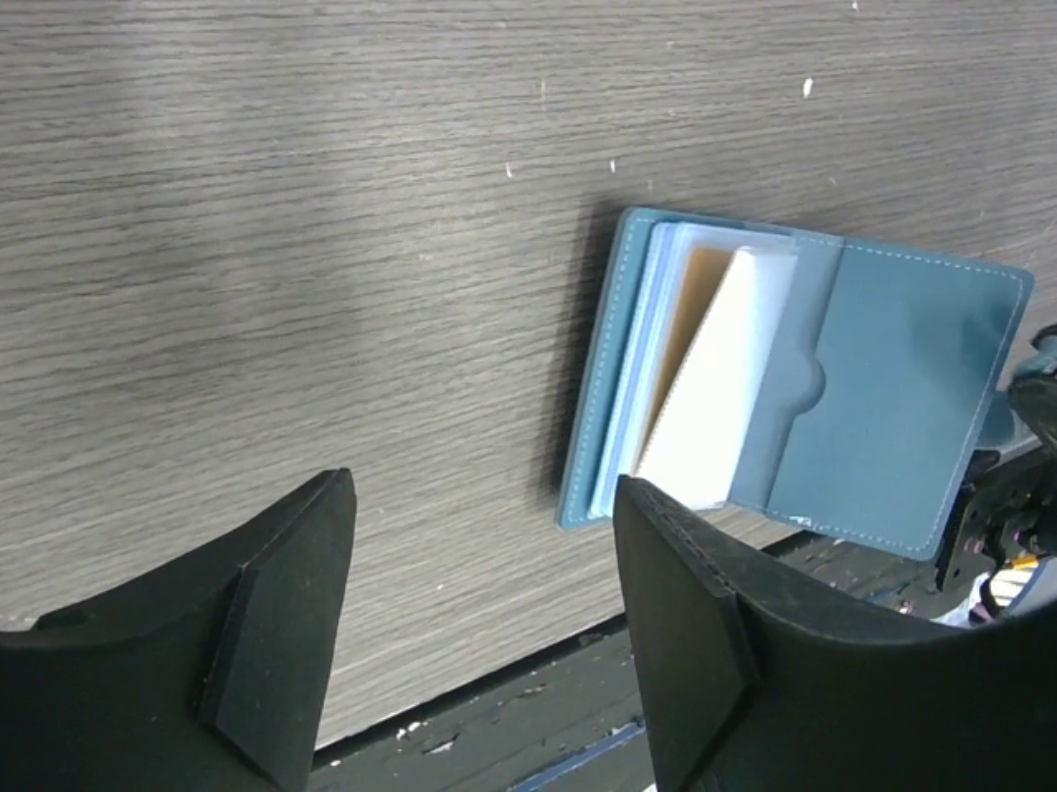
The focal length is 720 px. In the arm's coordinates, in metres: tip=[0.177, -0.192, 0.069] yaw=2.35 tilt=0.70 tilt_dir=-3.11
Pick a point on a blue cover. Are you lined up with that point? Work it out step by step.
Blue cover: pixel (899, 322)
Going straight down, the gripper lands at: (376, 397)
Offset right in the picture ≈ 0.161 m
Offset up in the picture ≈ 0.011 m
Picture right, in the arm's axes = (cos(yaw), sin(yaw)) = (cos(2.35), sin(2.35)) = (-0.703, 0.711)
Picture up, in the arm's axes = (-sin(yaw), cos(yaw)) = (-0.711, -0.703)
Move = offset right × picture right + offset up × picture up = 0.161 × (-0.703, 0.711) + 0.011 × (-0.711, -0.703) = (-0.121, 0.107) m
Goal = tip + move = (0.177, -0.192) + (-0.121, 0.107) = (0.056, -0.085) m
Length of the move = √((-0.121)² + 0.107²) = 0.162 m
Lined up (within 0.02 m)? 0.162 ≥ 0.02, so no
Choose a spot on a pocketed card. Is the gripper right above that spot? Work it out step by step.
Pocketed card: pixel (798, 358)
Going straight down, the gripper lands at: (376, 397)
Offset right in the picture ≈ 0.140 m
Offset up in the picture ≈ -0.003 m
Picture right, in the arm's axes = (cos(yaw), sin(yaw)) = (cos(2.35), sin(2.35)) = (-0.703, 0.711)
Picture up, in the arm's axes = (-sin(yaw), cos(yaw)) = (-0.711, -0.703)
Move = offset right × picture right + offset up × picture up = 0.140 × (-0.703, 0.711) + (-0.003) × (-0.711, -0.703) = (-0.096, 0.102) m
Goal = tip + move = (0.177, -0.192) + (-0.096, 0.102) = (0.081, -0.090) m
Length of the move = √((-0.096)² + 0.102²) = 0.140 m
Lined up (within 0.02 m)? 0.140 ≥ 0.02, so no
